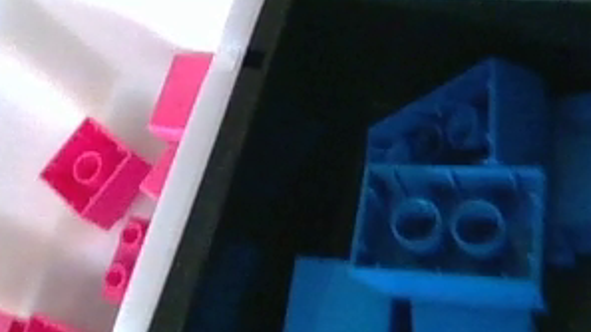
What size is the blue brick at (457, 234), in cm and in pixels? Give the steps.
Actual span ≈ 4.8 cm
Edges: (356, 230), (543, 238)
Span in pixels = √((543 - 356)² + (238 - 230)²) = 187 px
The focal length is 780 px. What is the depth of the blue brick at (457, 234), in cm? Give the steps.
Depth = focal length × actual span / span in pixels = 780 × 4.8 / 187 = 20.0 cm
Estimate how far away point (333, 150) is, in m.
0.261
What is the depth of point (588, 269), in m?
0.230
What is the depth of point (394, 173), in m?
0.212
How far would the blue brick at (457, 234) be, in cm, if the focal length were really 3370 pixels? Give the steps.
Depth = focal length × actual span / span in pixels = 3370 × 4.8 / 187 = 86.5 cm
